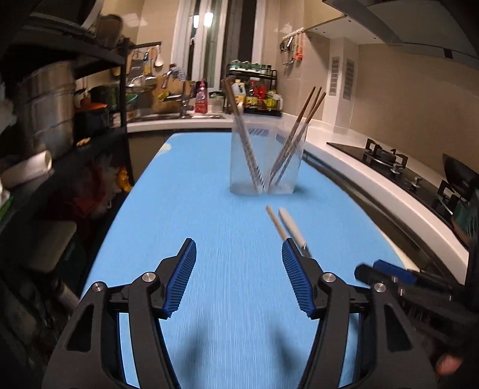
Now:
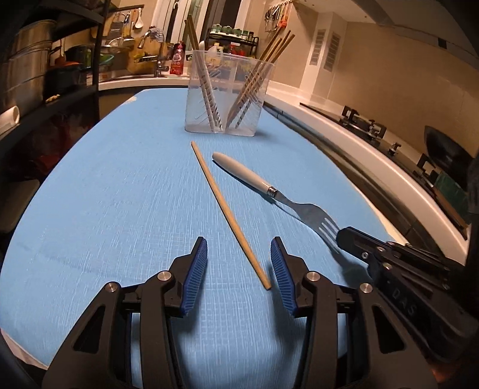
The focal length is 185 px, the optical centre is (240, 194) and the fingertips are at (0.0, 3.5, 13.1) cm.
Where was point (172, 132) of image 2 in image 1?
[220, 195]
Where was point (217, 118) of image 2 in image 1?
[258, 176]
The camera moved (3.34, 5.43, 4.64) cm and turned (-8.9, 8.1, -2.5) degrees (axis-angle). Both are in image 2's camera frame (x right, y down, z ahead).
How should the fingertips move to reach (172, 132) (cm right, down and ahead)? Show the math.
In image 1: (220, 195)
Lens distortion: too large to triangulate
Estimated depth ≈ 30.6 cm
Right of the camera ≈ -12.2 cm
Down from the camera ≈ -11.3 cm
From the fingertips = (right, down, depth) − fingertips = (-12.2, -11.3, 30.6) − (0.0, 3.5, 13.1) = (-12.2, -14.8, 17.5) cm
Is that point where the fingertips would close? no
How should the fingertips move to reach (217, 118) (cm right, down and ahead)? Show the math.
In image 1: (258, 176)
Lens distortion: too large to triangulate
Estimated depth ≈ 32.4 cm
Right of the camera ≈ -4.3 cm
Down from the camera ≈ -14.2 cm
From the fingertips = (right, down, depth) − fingertips = (-4.3, -14.2, 32.4) − (0.0, 3.5, 13.1) = (-4.3, -17.7, 19.3) cm
Is that point where the fingertips would close? no
